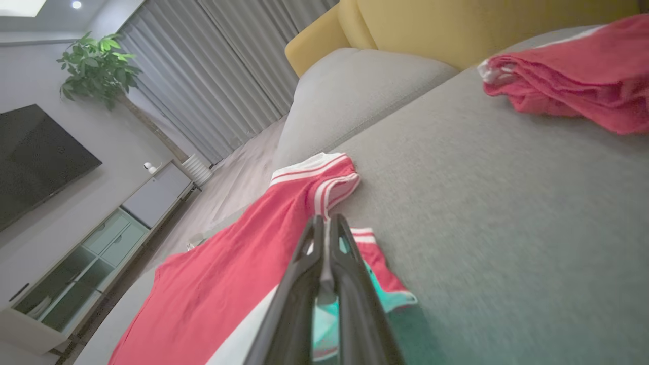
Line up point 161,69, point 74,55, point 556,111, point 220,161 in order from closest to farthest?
point 556,111, point 74,55, point 161,69, point 220,161

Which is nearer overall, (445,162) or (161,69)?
(445,162)

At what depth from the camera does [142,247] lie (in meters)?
2.14

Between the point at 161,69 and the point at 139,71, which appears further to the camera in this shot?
the point at 161,69

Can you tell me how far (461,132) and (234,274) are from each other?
301 millimetres

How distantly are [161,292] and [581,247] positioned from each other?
0.49m

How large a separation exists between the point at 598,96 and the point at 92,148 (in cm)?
342.1

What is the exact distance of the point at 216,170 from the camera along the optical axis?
3576mm

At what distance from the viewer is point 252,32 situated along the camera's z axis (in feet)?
9.83

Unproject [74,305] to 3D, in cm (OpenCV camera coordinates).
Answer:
(-168.4, 69.1, 160.3)

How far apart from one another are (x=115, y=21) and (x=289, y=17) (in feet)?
6.81

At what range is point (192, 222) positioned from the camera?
2.21 metres

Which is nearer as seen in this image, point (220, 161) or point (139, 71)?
point (139, 71)

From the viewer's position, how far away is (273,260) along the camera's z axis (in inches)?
10.68

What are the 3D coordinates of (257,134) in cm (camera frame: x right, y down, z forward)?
(-100.1, -102.1, 372.2)

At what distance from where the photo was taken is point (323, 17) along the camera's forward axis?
7.676 ft

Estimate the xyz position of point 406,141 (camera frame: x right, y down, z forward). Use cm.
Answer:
(10.2, -7.7, 31.1)

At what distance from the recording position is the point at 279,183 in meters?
0.36

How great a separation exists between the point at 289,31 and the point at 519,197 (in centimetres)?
356.6

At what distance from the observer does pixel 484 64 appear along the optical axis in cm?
24.8

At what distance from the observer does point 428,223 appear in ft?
0.67

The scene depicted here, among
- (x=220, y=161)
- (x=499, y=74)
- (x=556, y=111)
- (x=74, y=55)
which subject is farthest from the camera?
(x=220, y=161)

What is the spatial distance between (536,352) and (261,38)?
370.1 centimetres
